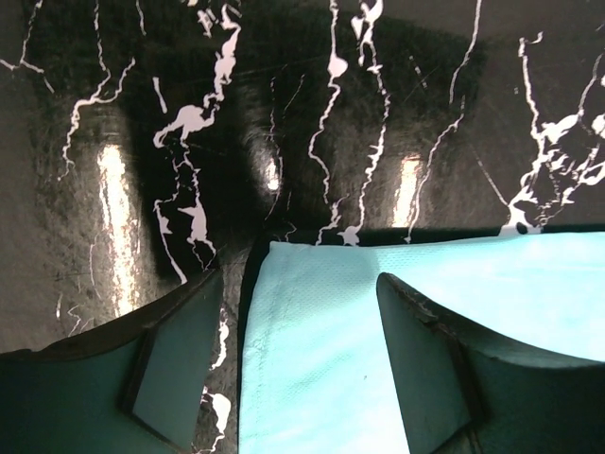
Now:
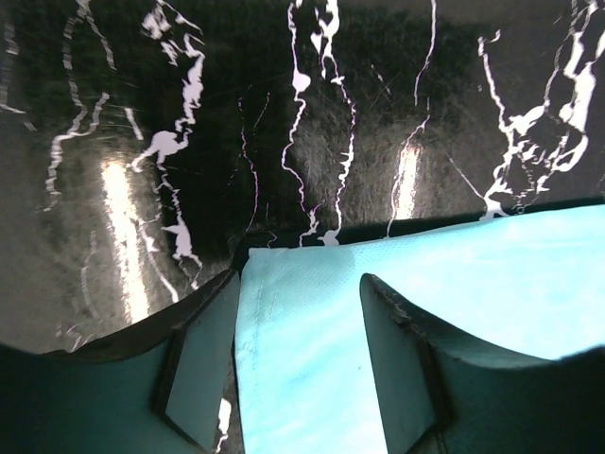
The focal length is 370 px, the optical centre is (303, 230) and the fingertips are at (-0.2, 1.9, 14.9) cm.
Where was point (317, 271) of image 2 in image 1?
[339, 271]
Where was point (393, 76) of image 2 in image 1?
[431, 69]
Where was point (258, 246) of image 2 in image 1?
[278, 237]
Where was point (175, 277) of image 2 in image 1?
[187, 263]
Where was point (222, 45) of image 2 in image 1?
[260, 20]
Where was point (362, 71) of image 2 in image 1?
[400, 61]
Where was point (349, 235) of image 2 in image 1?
[370, 232]
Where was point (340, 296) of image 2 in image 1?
[358, 298]
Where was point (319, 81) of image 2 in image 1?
[356, 68]
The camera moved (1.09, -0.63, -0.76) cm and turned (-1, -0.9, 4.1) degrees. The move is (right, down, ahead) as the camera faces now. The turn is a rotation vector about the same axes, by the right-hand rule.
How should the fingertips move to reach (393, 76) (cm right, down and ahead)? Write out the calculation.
Match in image 1: (431, 69)
Lens distortion: small
Without the rotation = (431, 69) rotated by (1, 0.9, -4.1) degrees = (426, 51)
Parallax in x = 426 - 393 = 33 px
Pixels from centre = 426 - 303 = 123 px
Depth = (focal length · move right - pixels from centre · move ahead) / parallax = (370 · 1.09 - 123 · (-0.76)) / 33 = (403.3 - (-93.48)) / 33 = 496.78 / 33 = 15.1 cm
Right of the camera = (x - centre x) · depth / focal length = (393 - 303) · 15.1 / 370 = 3.7 cm
Down from the camera = (y - centre y) · depth / focal length = (76 - 230) · 15.1 / 370 = -6.3 cm
Offset = (right, down, depth) - fingertips = (3.7, -6.3, 15.1) - (-0.2, 1.9, 14.9) = (3.9, -8.2, 0.2) cm
Between the fingers? no
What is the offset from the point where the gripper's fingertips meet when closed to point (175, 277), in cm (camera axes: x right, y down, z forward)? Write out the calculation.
Match in image 1: (187, 263)
Lens distortion: small
Without the rotation = (187, 263) rotated by (1, 0.9, -4.1) degrees = (196, 264)
Parallax in x = 196 - 175 = 21 px
Pixels from centre = 196 - 303 = -107 px
Depth = (focal length · move right - pixels from centre · move ahead) / parallax = (370 · 1.09 - (-107) · (-0.76)) / 21 = (403.3 - 81.32) / 21 = 321.98 / 21 = 15.3 cm
Right of the camera = (x - centre x) · depth / focal length = (175 - 303) · 15.3 / 370 = -5.3 cm
Down from the camera = (y - centre y) · depth / focal length = (277 - 230) · 15.3 / 370 = 1.9 cm
Offset = (right, down, depth) - fingertips = (-5.3, 1.9, 15.3) - (-0.2, 1.9, 14.9) = (-5.1, 0.0, 0.4) cm
Between the fingers? no
